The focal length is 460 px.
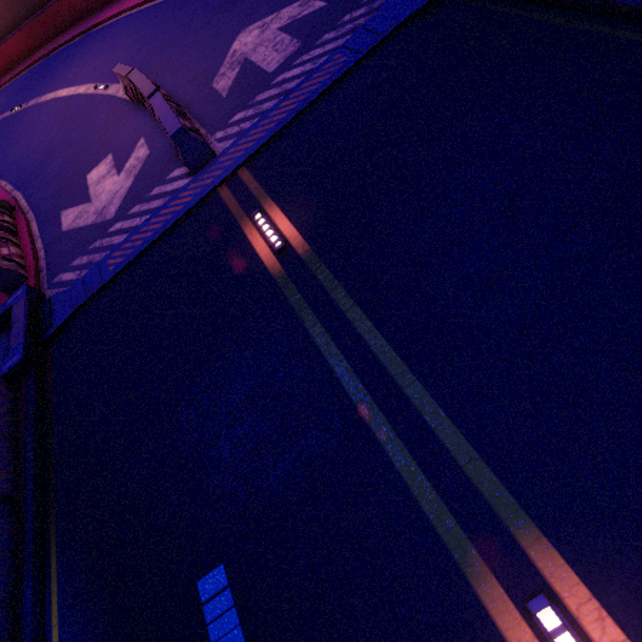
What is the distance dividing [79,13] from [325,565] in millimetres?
30898

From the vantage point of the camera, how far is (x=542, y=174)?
5.12m

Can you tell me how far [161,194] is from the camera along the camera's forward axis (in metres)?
9.63

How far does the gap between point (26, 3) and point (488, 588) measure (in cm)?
3524

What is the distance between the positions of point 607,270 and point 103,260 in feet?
28.4

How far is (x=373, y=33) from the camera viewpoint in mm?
8499

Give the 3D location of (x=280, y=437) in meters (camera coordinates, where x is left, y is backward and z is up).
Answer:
(0.46, -4.96, -1.29)

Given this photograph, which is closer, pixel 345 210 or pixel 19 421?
pixel 345 210

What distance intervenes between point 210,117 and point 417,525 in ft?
31.7

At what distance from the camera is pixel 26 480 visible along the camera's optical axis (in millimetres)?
6503

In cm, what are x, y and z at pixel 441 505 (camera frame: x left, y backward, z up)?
(-101, -380, -157)

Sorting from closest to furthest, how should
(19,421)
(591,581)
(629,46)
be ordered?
1. (591,581)
2. (629,46)
3. (19,421)

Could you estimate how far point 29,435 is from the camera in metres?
7.06

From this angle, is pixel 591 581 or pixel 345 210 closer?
pixel 591 581

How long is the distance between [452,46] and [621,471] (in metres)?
6.50

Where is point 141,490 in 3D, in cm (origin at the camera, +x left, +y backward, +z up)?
(225, -554, -213)

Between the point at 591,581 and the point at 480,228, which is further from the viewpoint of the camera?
the point at 480,228

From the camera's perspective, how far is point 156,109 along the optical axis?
982 cm

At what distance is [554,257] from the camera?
4.53 meters

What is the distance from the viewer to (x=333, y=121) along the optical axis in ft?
25.5

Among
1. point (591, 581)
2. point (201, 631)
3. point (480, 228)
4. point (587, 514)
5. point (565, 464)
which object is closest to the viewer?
point (591, 581)

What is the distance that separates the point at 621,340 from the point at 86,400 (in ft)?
23.4

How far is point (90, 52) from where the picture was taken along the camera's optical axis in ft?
68.1
